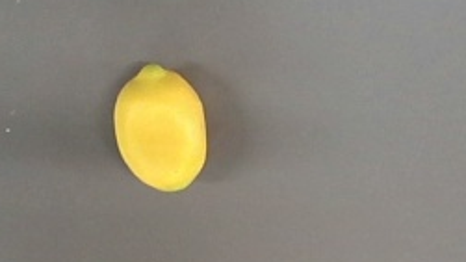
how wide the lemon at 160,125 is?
It's about 0.061 metres across.
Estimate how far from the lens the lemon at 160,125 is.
The camera is 0.488 metres from the lemon at 160,125.
